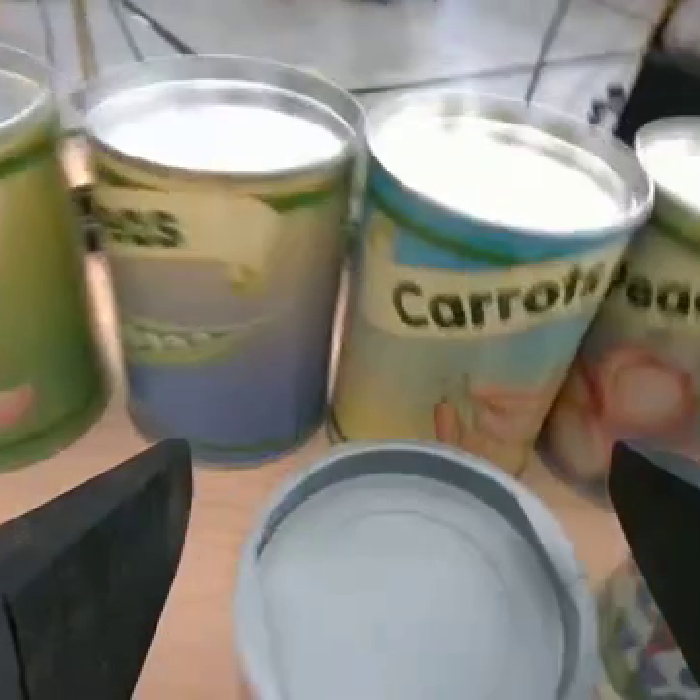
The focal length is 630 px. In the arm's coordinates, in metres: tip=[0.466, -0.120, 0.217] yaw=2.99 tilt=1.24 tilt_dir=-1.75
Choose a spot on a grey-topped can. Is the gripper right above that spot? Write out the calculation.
Grey-topped can: at (413, 572)
Going straight down, the gripper lands at: (397, 528)
Gap right in the image ≈ 0.002 m
Gap up in the image ≈ -0.009 m
Image right, in the arm's axes = (cos(yaw), sin(yaw)) = (cos(2.99), sin(2.99)) = (-0.989, 0.151)
Image up, in the arm's axes = (-sin(yaw), cos(yaw)) = (-0.151, -0.989)
Move = gap right · image right + gap up · image up = 0.002 · (-0.989, 0.151) + (-0.009) · (-0.151, -0.989) = (-0.001, 0.009) m
Target = tip + move = (0.466, -0.120) + (-0.001, 0.009) = (0.465, -0.111) m
Distance to move = √((-0.001)² + 0.009²) = 0.009 m
Lined up (within 0.02 m)? 0.009 < 0.02, so yes
